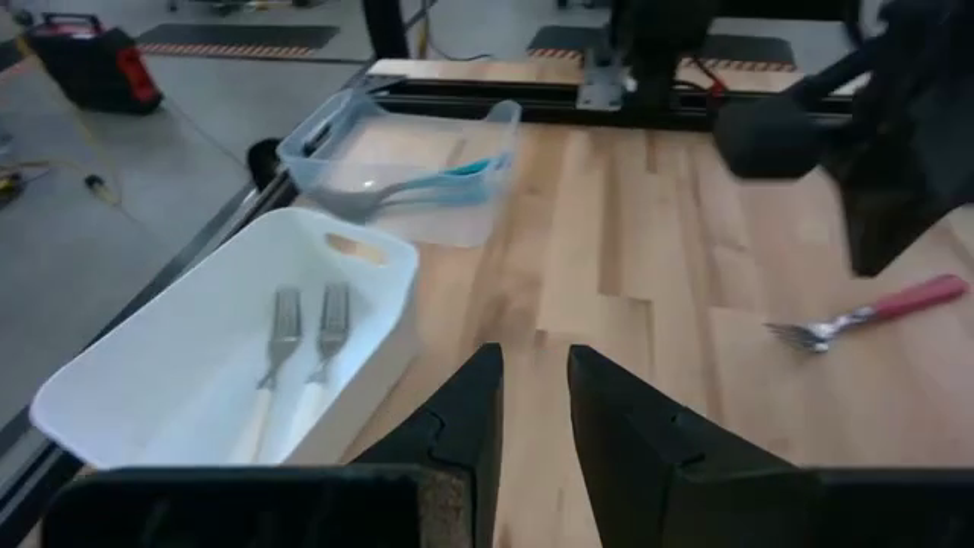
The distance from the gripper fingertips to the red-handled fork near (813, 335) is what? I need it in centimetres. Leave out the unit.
33.6
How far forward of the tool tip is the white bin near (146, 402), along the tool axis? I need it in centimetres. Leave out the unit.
17.2
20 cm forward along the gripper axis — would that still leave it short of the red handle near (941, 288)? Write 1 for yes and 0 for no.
1
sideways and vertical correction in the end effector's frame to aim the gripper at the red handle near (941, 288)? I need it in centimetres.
right 33.7; down 8.0
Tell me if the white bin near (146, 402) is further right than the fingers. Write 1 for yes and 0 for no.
0
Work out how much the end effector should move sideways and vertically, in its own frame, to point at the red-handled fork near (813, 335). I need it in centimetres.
right 22.5; down 10.6
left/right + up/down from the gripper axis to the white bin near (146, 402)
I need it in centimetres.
left 23.4; down 12.8
